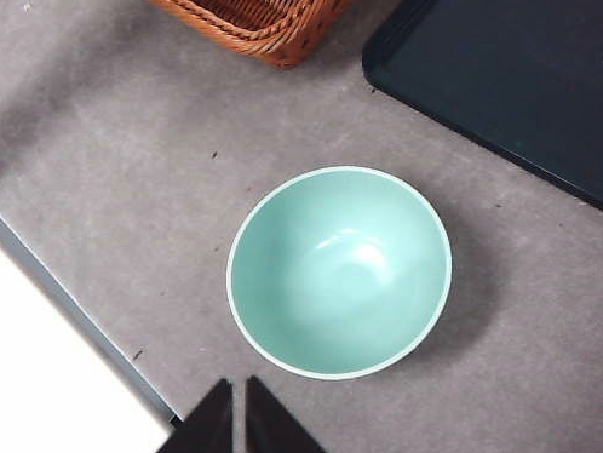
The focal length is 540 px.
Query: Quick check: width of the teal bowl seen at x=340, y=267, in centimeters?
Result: The teal bowl seen at x=340, y=267: about 11.5 cm.
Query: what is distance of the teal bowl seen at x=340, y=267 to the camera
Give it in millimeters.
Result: The camera is 346 mm from the teal bowl seen at x=340, y=267.
